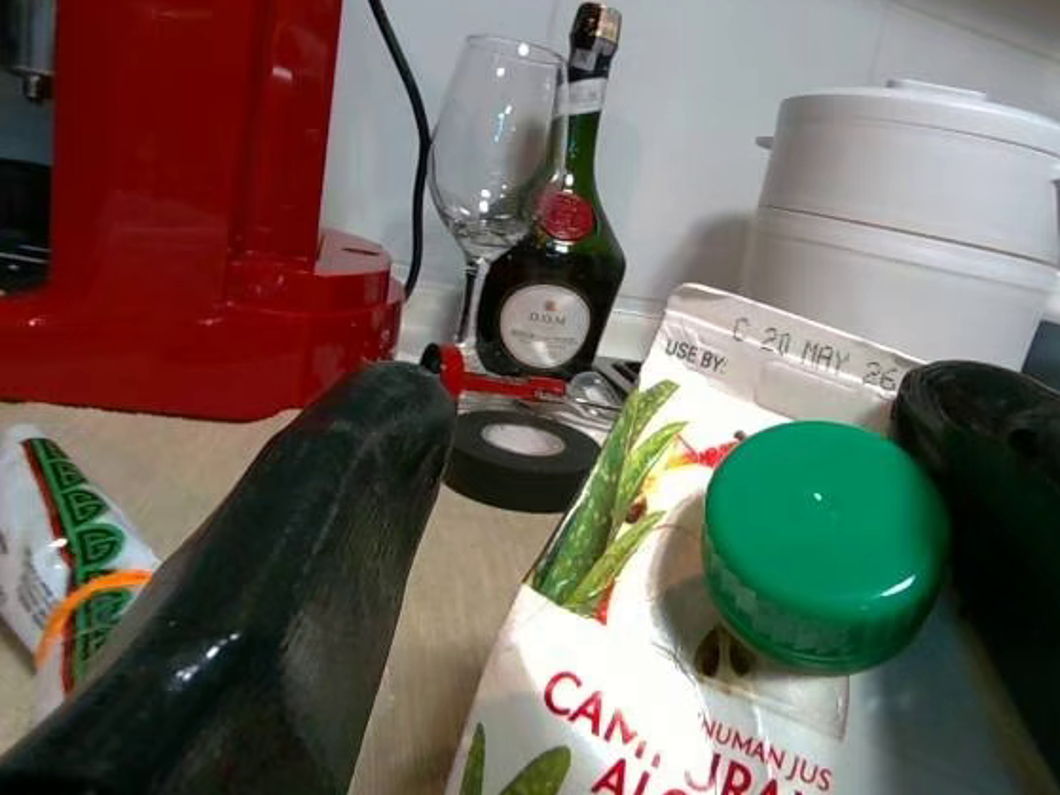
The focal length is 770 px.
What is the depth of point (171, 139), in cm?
31.8
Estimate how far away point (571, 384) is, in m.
0.470
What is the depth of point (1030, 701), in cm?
7.2
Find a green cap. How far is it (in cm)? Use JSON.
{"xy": [823, 520], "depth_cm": 7.8}
